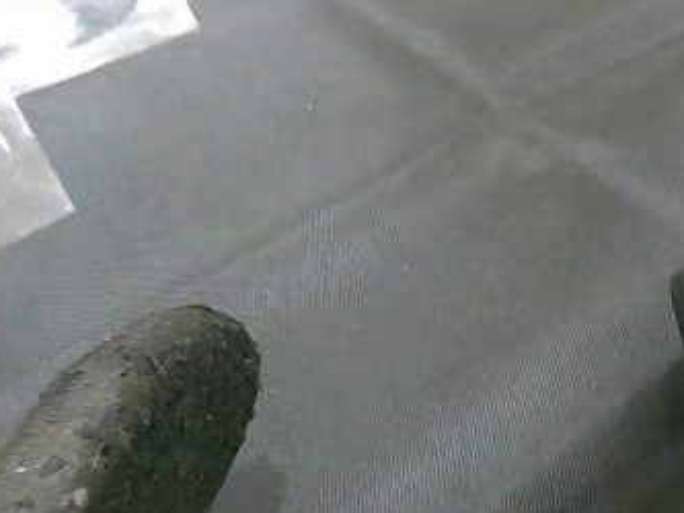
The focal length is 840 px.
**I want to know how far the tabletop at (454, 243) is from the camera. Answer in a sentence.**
I'd estimate 15.6 cm.

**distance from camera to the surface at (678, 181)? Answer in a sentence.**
That's 15.9 cm.

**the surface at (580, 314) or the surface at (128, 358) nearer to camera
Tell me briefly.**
Going with the surface at (128, 358).

